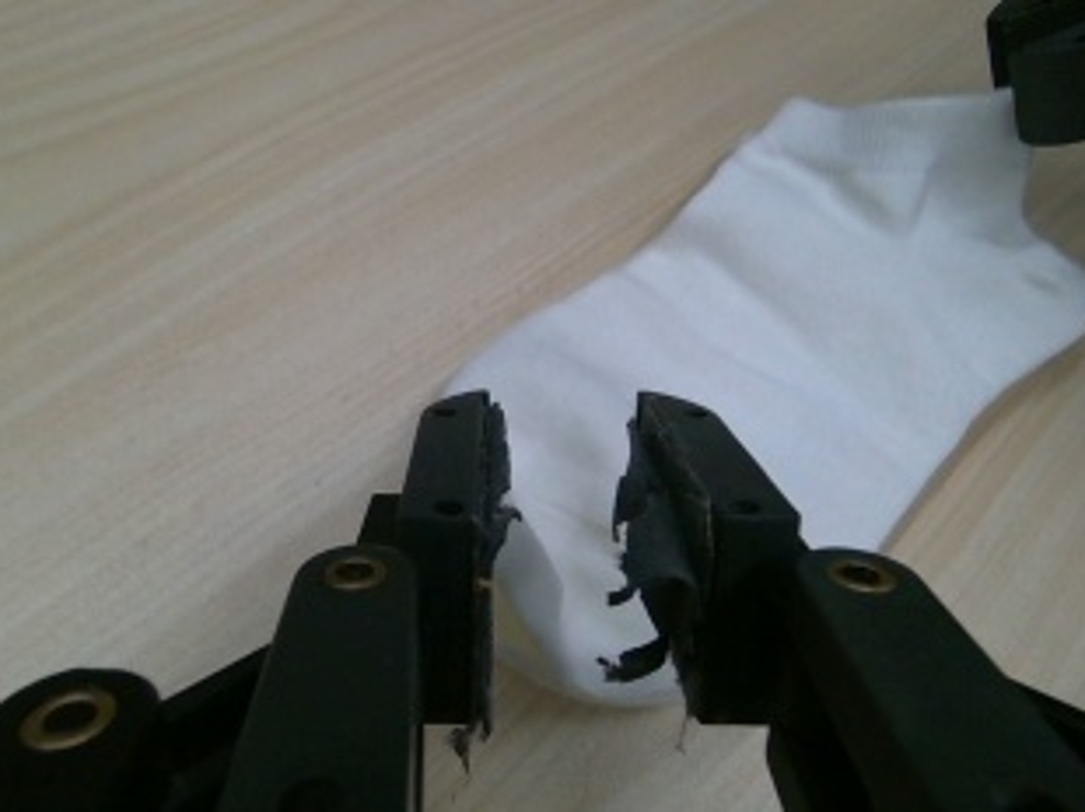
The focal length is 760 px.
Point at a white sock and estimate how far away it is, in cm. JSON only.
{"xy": [848, 292], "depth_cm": 18.9}
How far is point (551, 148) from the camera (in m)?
0.21
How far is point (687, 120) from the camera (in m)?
0.22
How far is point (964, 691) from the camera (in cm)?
5.4
